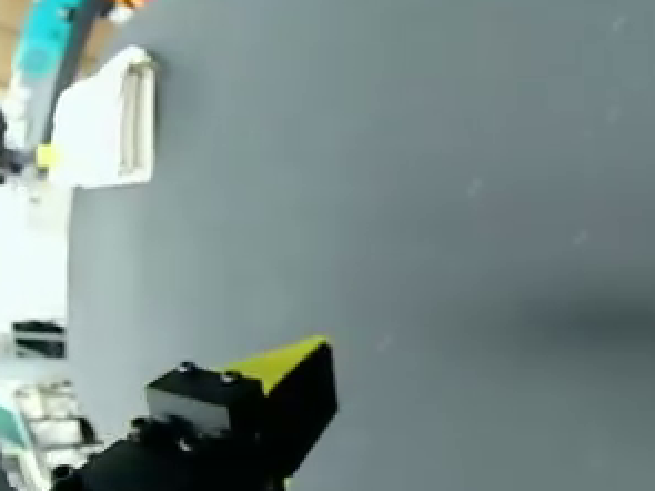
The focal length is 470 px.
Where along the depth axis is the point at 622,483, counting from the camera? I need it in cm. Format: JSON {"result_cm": 17.7}
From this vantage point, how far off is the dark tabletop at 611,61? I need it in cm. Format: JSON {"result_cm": 18.9}
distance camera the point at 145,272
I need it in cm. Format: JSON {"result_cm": 53.2}
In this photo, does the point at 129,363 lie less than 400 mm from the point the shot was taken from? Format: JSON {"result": false}
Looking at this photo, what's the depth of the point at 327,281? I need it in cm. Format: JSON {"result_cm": 31.5}
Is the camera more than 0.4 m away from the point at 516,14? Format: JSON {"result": false}
